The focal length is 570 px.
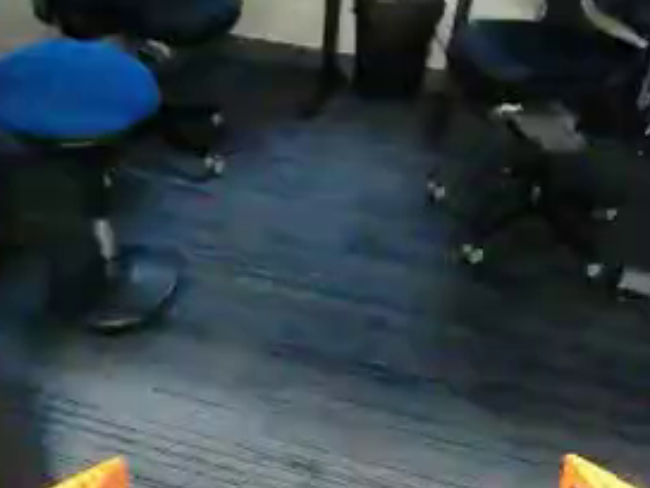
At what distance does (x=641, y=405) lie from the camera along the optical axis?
4.177 ft

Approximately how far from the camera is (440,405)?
123.8cm

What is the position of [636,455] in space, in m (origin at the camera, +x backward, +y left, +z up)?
(-1.158, -0.673, -0.454)

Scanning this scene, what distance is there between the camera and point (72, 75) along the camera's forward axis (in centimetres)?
114.2

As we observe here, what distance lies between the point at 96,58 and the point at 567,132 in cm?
116.8

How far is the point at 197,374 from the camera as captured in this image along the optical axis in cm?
127.0

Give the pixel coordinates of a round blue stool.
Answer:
[68,92]

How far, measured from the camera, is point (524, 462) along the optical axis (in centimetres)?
112.6

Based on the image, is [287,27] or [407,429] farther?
[287,27]

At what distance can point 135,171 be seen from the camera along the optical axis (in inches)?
79.21

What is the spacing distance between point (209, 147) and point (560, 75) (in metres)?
1.239

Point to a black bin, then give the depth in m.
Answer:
[395, 37], 2.577 m

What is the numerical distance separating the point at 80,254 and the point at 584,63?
1.420m

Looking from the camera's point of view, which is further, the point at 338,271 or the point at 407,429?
the point at 338,271

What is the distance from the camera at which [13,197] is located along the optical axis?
1812 mm

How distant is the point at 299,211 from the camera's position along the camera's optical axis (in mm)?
1874

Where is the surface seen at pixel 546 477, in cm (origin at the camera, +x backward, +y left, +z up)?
(-109.9, -45.4, -47.7)

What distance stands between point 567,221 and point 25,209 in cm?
167.2

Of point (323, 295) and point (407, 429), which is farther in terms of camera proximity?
point (323, 295)
